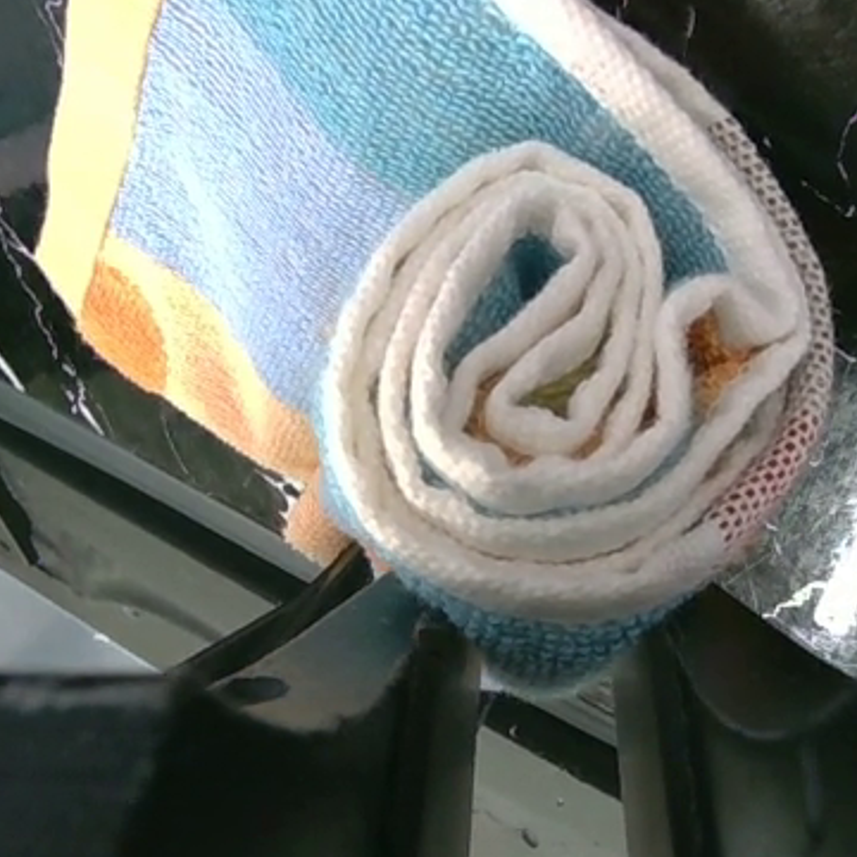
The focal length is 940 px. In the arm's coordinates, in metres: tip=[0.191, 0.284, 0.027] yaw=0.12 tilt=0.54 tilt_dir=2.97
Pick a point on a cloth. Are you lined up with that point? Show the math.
Cloth: at (470, 224)
Spot straight below the gripper: (602, 439)
Error right in the image: about 0.003 m
Error up in the image: about 0.063 m
Image right, in the arm's axes = (cos(yaw), sin(yaw)) = (cos(0.12), sin(0.12)) = (0.993, 0.120)
Image up, in the arm's axes = (-sin(yaw), cos(yaw)) = (-0.120, 0.993)
Move = error right * image right + error up * image up = 0.003 * (0.993, 0.120) + 0.063 * (-0.120, 0.993) = (-0.005, 0.063) m
New position = tip + move = (0.191, 0.284) + (-0.005, 0.063) = (0.186, 0.347) m
Length of the move = sqrt((-0.005)^2 + 0.063^2) = 0.063 m
Lined up (within 0.02 m)? 0.063 >= 0.02, so no
